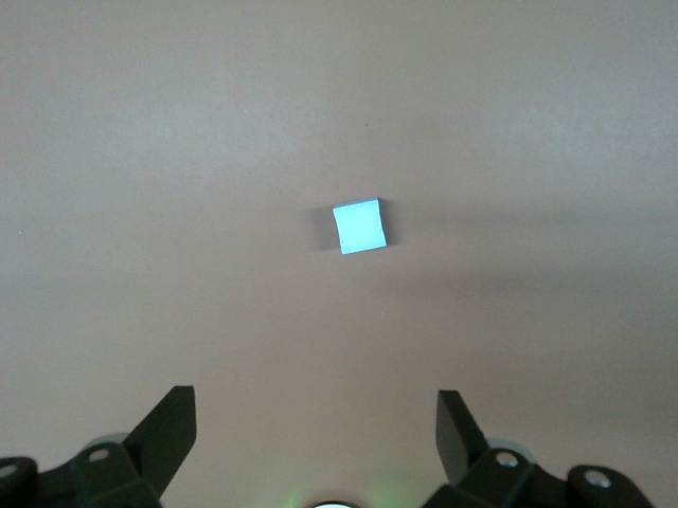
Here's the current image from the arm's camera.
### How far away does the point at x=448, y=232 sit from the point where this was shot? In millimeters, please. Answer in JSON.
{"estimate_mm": 589}

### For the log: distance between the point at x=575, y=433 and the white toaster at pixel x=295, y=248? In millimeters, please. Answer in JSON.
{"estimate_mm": null}

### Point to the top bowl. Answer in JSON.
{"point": null}

